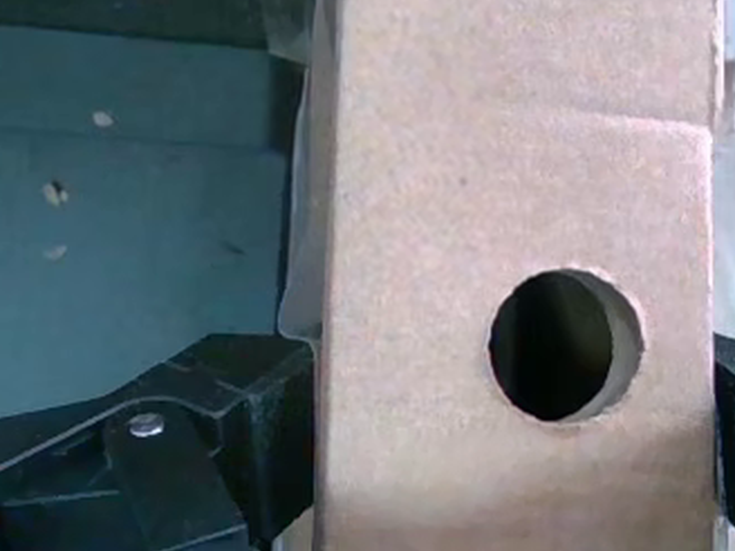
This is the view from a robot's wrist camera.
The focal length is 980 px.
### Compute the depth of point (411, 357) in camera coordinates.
120mm.

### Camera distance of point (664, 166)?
126mm.

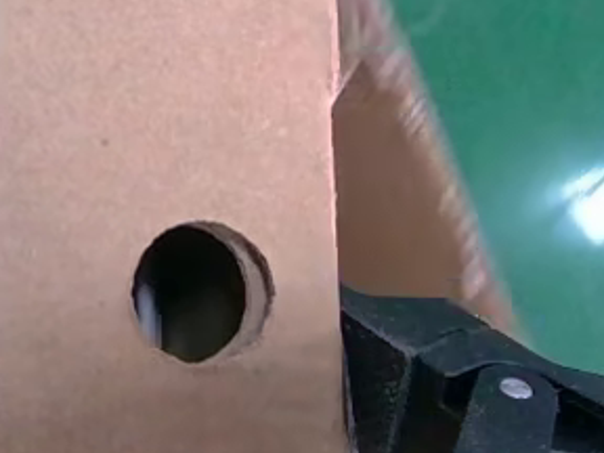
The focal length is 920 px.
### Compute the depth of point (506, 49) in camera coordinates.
657mm.

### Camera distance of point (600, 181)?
685mm.

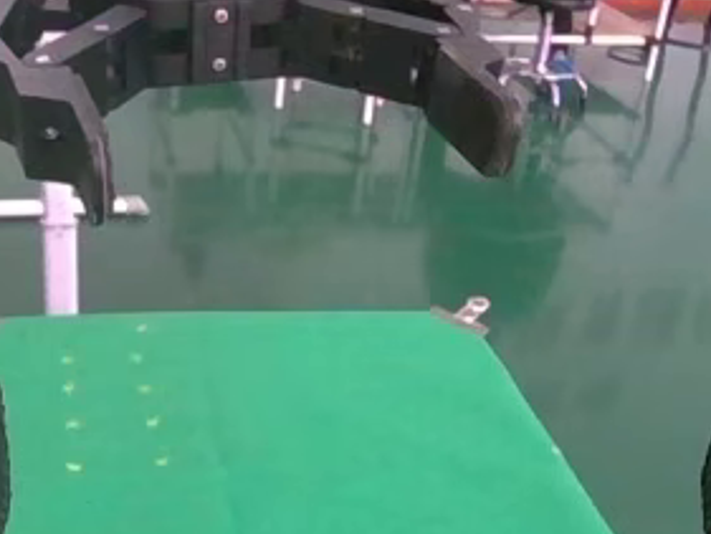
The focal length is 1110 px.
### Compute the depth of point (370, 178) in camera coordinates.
3132mm.

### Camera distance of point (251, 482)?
968mm.

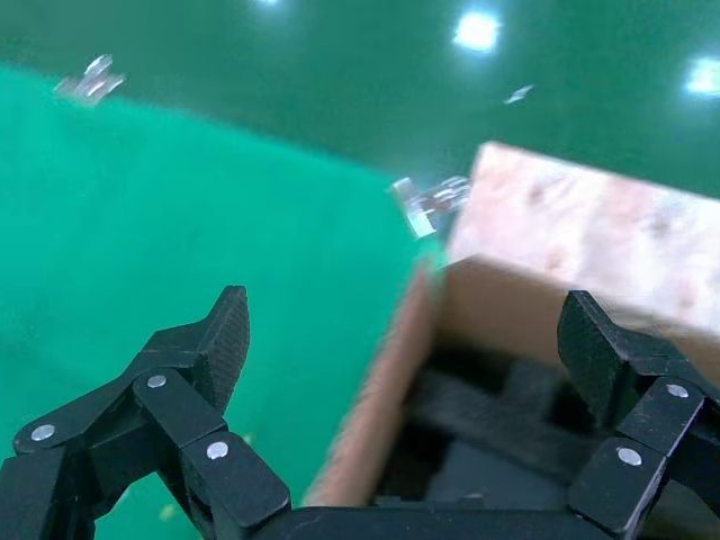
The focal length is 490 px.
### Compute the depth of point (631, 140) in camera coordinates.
509mm.

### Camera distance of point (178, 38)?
637mm.

